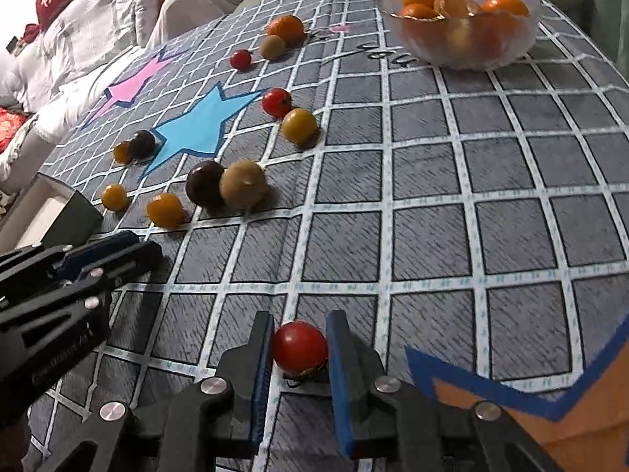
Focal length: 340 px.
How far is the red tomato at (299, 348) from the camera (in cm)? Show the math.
Real size ≈ 1.8 cm
Edge pixels: (287, 323), (310, 370)
Apparent size = √((310 - 287)² + (370 - 323)²) = 52 px
Distance from the camera = focal length × real size / apparent size = 340 × 1.8 / 52 = 11.8 cm
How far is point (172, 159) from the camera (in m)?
0.253
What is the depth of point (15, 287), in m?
0.137
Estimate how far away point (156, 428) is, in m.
0.061
